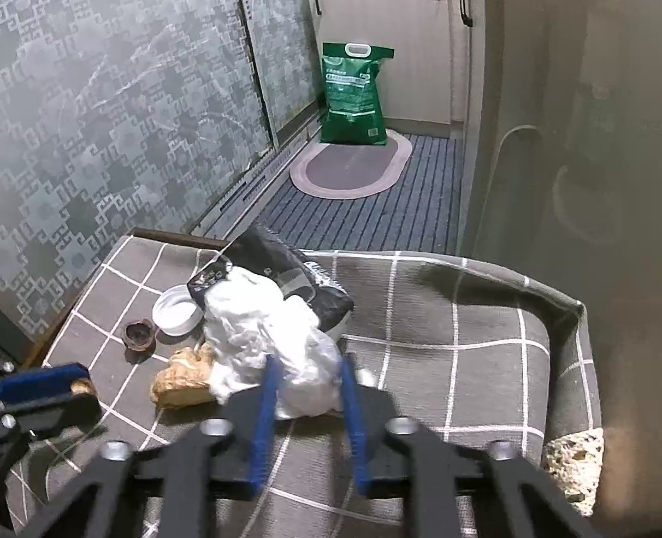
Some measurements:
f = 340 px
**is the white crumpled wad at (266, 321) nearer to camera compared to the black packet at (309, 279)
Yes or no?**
yes

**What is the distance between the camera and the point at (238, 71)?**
Roughly 793 millimeters from the viewpoint.

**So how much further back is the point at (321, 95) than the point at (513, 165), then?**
Approximately 1005 millimeters.

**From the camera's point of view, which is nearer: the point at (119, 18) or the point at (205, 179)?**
The nearer one is the point at (119, 18).

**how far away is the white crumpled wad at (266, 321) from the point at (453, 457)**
Estimated: 82 millimeters.

